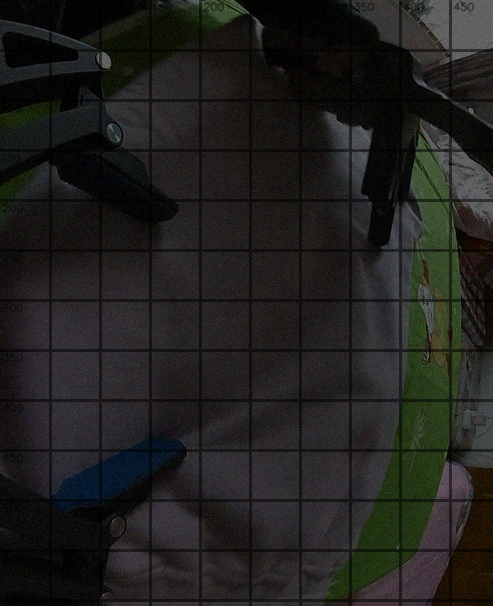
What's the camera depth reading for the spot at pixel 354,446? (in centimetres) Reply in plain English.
Looks like 15.3 cm.
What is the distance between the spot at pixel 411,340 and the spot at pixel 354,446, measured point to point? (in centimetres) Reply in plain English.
I'd say 13.6 cm.
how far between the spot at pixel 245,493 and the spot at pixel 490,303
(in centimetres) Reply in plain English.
~172.6 cm
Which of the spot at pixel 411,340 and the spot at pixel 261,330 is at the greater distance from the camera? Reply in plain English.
The more distant is the spot at pixel 411,340.
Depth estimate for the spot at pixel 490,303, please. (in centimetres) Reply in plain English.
Depth: 119.8 cm.
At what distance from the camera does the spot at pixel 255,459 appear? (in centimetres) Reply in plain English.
It's about 12.0 cm away.
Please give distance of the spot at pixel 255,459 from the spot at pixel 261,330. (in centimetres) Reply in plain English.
Looks like 6.0 cm.
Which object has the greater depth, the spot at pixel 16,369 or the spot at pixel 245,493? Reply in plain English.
That's the spot at pixel 245,493.
